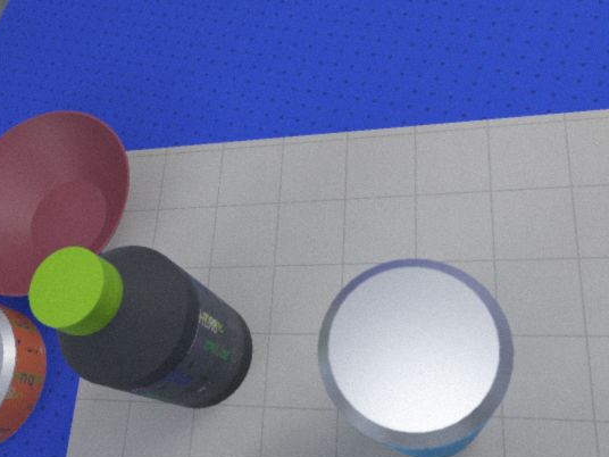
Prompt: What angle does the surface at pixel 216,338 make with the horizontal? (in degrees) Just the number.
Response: 90

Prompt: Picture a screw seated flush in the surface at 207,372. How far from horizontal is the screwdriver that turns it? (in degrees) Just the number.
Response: 0

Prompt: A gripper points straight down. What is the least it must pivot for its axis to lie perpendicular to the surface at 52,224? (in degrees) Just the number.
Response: 0

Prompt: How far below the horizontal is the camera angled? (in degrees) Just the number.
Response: 63

